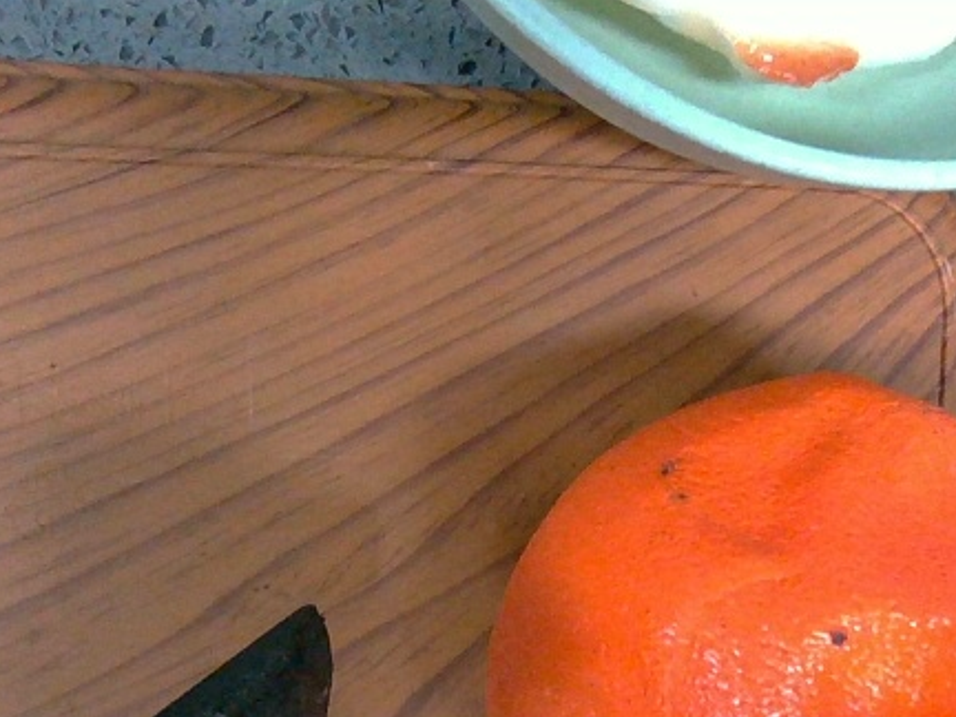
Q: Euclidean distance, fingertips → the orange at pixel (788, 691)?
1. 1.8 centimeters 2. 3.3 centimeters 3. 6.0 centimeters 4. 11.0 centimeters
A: 1
